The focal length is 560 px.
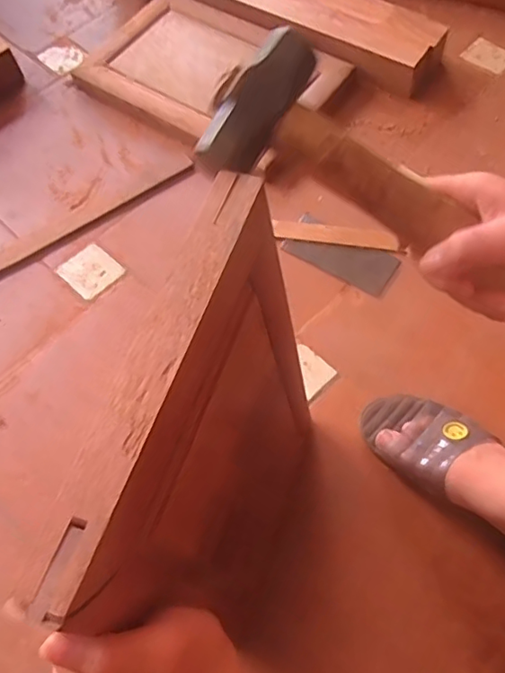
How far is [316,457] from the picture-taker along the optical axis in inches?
24.20

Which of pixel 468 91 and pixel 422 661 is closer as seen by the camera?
pixel 422 661

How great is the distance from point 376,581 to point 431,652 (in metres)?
0.080

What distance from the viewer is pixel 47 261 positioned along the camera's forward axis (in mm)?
774

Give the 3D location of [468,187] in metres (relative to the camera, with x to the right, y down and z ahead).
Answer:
(0.131, -0.090, 0.338)

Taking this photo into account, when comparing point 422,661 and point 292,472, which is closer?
point 422,661

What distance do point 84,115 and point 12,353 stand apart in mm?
399

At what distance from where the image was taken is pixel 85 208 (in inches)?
31.93

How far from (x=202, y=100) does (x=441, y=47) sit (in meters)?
0.372

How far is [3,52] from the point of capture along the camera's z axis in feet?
3.019

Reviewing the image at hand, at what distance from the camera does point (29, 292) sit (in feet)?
2.474

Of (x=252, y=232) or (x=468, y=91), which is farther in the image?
(x=468, y=91)

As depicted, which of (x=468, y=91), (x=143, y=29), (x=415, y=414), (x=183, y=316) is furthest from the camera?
(x=143, y=29)

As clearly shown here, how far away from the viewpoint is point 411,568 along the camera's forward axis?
55.9 cm

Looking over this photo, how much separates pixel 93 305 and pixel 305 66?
1.564 feet

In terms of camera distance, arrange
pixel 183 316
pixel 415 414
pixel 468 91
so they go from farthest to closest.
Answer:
pixel 468 91 → pixel 415 414 → pixel 183 316

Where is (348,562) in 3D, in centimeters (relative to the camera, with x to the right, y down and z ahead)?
(9.9, 23.5, 56.8)

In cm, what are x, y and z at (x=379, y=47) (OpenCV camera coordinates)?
(18.6, -42.0, 82.7)

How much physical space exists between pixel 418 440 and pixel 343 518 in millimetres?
115

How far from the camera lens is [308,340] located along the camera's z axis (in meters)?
0.677

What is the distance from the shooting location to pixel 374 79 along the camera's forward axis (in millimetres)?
850

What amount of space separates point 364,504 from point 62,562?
0.421m

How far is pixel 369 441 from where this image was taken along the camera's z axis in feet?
1.999
